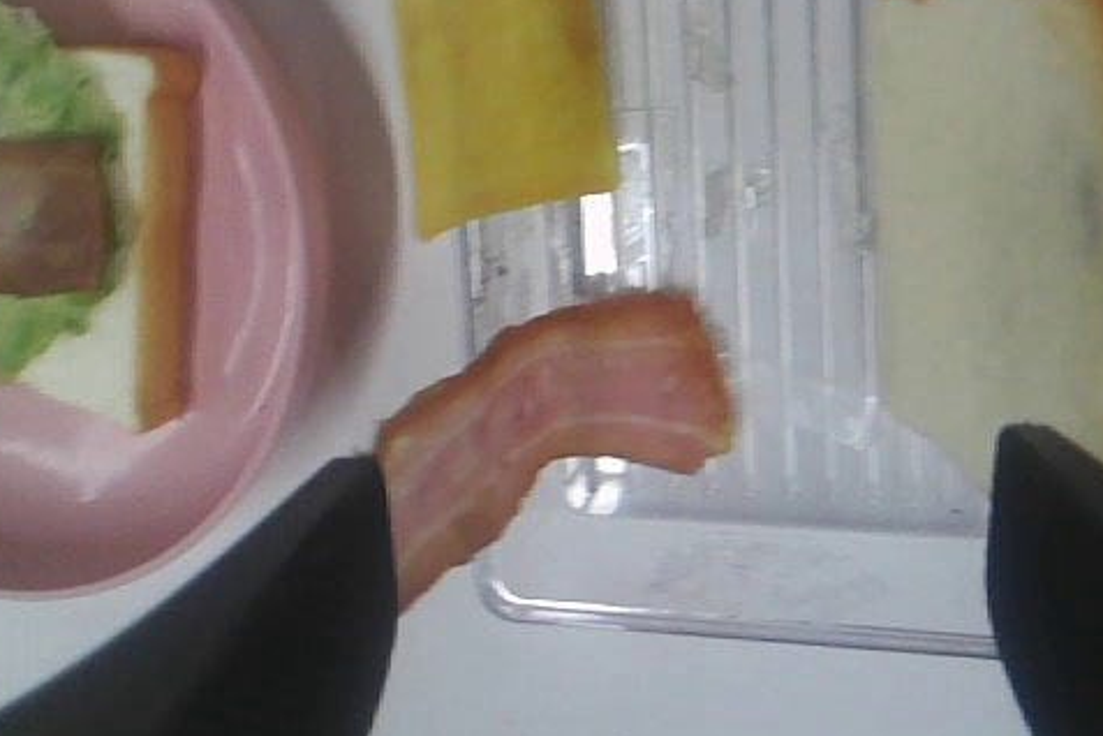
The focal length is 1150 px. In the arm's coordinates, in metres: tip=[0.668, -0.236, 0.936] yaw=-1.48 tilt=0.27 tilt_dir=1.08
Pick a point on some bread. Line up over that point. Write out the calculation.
Bread: at (1081, 167)
Where the gripper would land: (815, 191)
Offset right in the image ≈ 0.049 m
Offset up in the image ≈ 0.028 m
Image right, in the arm's axes = (cos(yaw), sin(yaw)) = (cos(-1.48), sin(-1.48)) = (0.091, -0.996)
Image up, in the arm's axes = (-sin(yaw), cos(yaw)) = (0.996, 0.091)
Move = offset right × image right + offset up × image up = 0.049 × (0.091, -0.996) + 0.028 × (0.996, 0.091) = (0.032, -0.046) m
Target = tip + move = (0.668, -0.236) + (0.032, -0.046) = (0.700, -0.282) m
Distance to move = √(0.032² + (-0.046)²) = 0.056 m
Lined up before the move (within 0.02 m)? 0.056 ≥ 0.02, so no
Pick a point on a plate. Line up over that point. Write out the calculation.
Plate: at (49, 503)
Where the gripper would land: (815, 191)
Offset right in the image ≈ -0.224 m
Offset up in the image ≈ -0.104 m
Image right, in the arm's axes = (cos(yaw), sin(yaw)) = (cos(-1.48), sin(-1.48)) = (0.091, -0.996)
Image up, in the arm's axes = (-sin(yaw), cos(yaw)) = (0.996, 0.091)
Move = offset right × image right + offset up × image up = -0.224 × (0.091, -0.996) + (-0.104) × (0.996, 0.091) = (-0.124, 0.214) m
Target = tip + move = (0.668, -0.236) + (-0.124, 0.214) = (0.544, -0.022) m
Distance to move = √((-0.124)² + 0.214²) = 0.247 m
Lined up before the move (within 0.02 m)? 0.247 ≥ 0.02, so no
